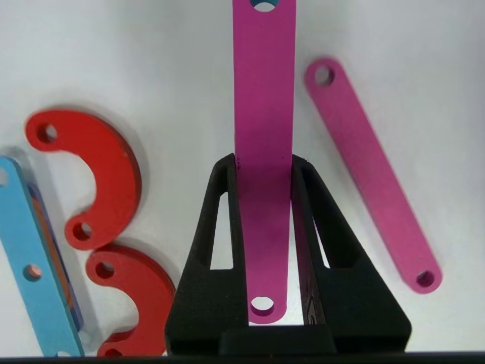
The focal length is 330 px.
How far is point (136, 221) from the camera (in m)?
0.17
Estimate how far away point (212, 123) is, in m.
0.16
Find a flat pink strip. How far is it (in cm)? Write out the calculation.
Position in the image: (264, 100)
Edges: (235, 162), (291, 162)
Apparent size = 291 - 235 = 56 px
Physical size ≈ 2.1 cm
Distance = focal length × physical size / apparent size = 330 × 2.1 / 56 = 12.4 cm
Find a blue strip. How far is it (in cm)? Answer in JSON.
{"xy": [28, 258], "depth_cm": 16.1}
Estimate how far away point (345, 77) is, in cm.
14.8
